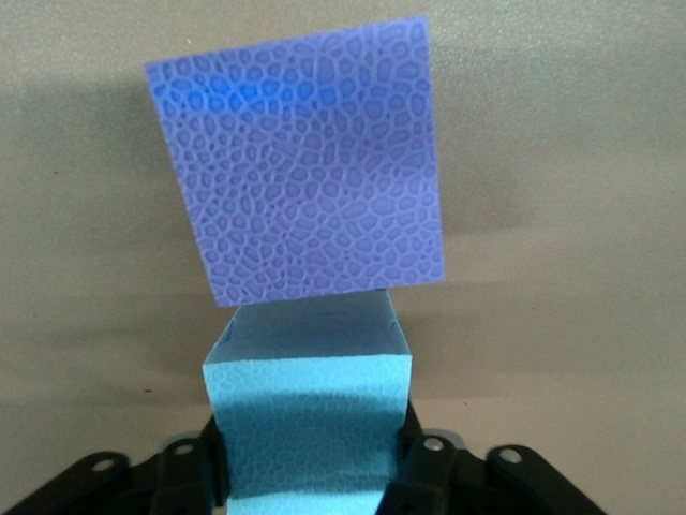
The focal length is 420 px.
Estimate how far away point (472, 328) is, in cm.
17.8
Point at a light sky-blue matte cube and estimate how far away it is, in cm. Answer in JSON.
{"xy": [309, 413], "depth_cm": 12.0}
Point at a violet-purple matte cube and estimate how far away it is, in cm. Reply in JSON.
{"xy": [298, 167], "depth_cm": 9.2}
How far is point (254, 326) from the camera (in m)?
0.133
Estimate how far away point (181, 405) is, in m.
0.199
